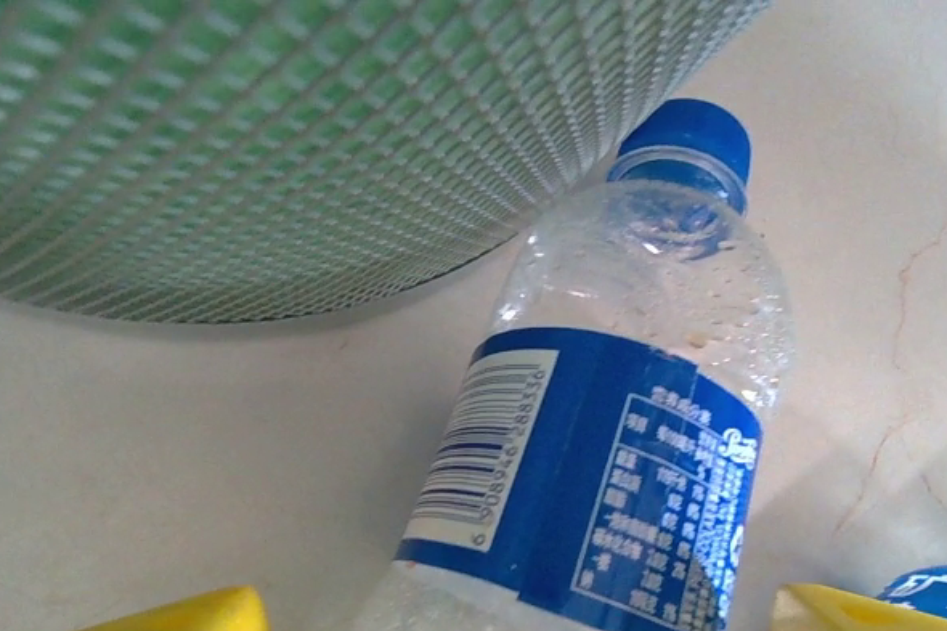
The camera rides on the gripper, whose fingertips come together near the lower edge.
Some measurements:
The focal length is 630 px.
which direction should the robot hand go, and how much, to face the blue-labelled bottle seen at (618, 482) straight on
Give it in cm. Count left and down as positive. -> -1.4, -2.1
